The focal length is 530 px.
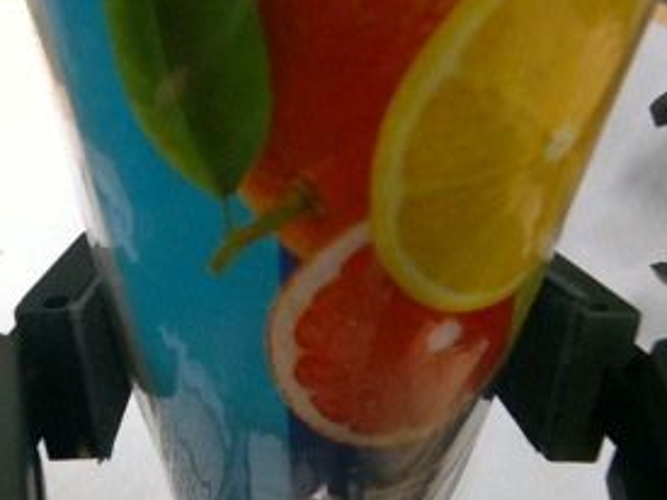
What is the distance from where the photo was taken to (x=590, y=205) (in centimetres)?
31.8

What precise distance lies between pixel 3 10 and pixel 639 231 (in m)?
0.425

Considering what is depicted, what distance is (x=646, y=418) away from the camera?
71mm

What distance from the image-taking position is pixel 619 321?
0.078 metres

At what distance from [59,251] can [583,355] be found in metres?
0.279

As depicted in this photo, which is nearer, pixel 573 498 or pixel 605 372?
pixel 605 372

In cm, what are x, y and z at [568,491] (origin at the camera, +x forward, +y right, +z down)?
(26.0, 11.1, 11.5)

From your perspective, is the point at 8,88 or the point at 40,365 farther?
the point at 8,88

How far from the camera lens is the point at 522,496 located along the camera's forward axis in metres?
0.257

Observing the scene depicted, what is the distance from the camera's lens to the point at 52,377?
72mm

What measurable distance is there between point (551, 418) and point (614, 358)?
13 millimetres

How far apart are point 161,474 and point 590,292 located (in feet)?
0.770

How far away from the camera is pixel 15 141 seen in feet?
0.999

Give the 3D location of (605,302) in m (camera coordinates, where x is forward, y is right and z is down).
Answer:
(0.081, 0.039, 0.008)

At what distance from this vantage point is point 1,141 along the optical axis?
30.4 centimetres

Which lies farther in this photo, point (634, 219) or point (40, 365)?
point (634, 219)

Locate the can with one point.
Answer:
(326, 219)

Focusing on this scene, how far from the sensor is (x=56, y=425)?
7.5 cm
